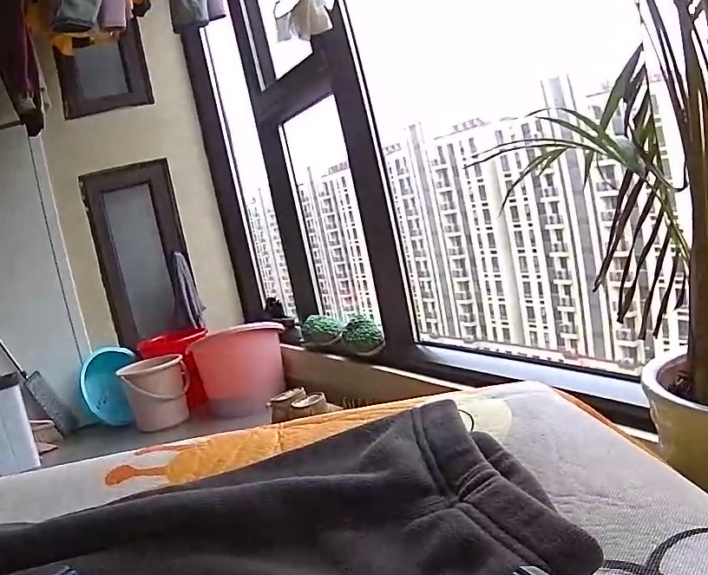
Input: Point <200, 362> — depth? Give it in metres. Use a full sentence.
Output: In camera coordinates, point <200, 362> has a depth of 2.448m.
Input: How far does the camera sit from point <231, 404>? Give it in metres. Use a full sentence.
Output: The range from the camera to point <231, 404> is 2.410m.
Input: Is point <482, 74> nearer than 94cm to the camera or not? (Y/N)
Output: N
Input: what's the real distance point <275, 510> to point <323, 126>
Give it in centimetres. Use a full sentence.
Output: From point <275, 510> to point <323, 126> it is 198.0cm.
